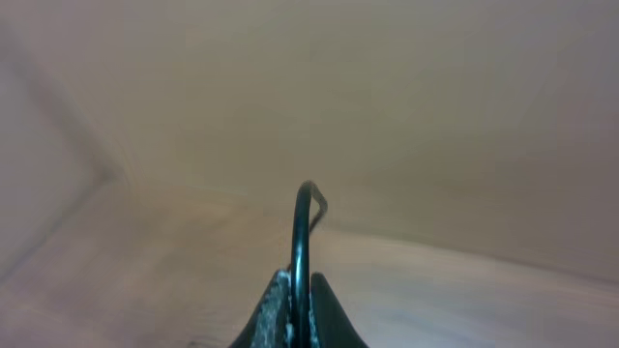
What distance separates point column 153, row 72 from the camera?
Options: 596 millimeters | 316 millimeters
596 millimeters
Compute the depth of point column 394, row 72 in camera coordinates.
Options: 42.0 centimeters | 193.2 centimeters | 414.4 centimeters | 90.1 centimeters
42.0 centimeters
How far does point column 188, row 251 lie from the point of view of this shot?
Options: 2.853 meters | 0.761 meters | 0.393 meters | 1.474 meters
0.761 meters
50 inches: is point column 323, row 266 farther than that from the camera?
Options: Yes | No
No
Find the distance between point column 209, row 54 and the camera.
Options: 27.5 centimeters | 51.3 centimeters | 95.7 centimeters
51.3 centimeters
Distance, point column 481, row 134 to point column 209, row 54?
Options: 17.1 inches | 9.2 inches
17.1 inches
